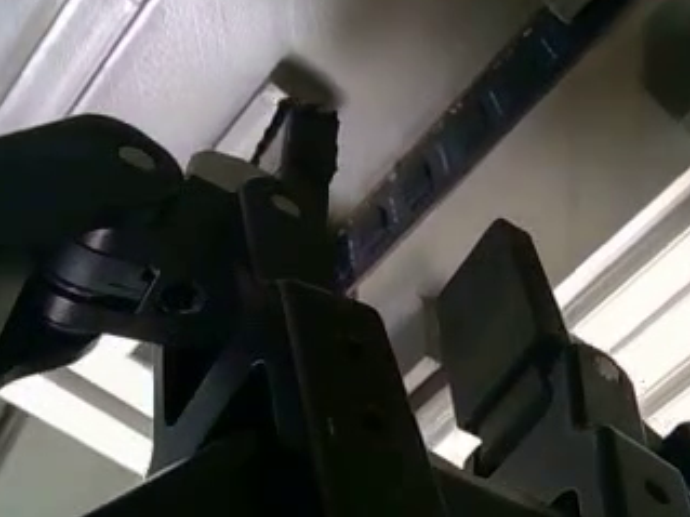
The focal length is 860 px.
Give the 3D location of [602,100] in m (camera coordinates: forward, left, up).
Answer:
(0.190, -0.058, 0.035)

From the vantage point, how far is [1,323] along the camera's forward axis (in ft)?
0.284

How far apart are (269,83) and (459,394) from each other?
8.7 centimetres

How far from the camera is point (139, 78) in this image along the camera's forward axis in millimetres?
190

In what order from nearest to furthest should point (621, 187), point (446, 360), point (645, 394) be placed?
point (446, 360)
point (621, 187)
point (645, 394)

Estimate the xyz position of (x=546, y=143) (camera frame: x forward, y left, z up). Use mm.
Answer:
(195, -46, 26)

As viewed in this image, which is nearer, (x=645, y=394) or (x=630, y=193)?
(x=630, y=193)

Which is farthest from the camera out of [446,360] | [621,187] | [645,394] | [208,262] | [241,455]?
[645,394]

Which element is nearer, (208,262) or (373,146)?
(208,262)

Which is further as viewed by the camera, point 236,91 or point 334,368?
point 236,91

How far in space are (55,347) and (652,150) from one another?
0.486 ft

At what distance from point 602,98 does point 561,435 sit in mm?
106

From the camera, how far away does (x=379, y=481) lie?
0.074 m

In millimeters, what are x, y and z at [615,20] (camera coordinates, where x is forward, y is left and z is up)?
(159, -51, 45)

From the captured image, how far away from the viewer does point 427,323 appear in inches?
8.47

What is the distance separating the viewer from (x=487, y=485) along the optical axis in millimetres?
89

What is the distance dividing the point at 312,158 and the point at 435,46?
0.065 m

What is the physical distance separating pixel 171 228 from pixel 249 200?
0.014m

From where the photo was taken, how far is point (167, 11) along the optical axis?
0.183 metres

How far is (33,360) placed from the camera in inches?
3.65

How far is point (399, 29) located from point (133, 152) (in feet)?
0.302

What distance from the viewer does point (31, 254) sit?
0.088 meters

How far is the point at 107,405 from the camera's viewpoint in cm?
25.3
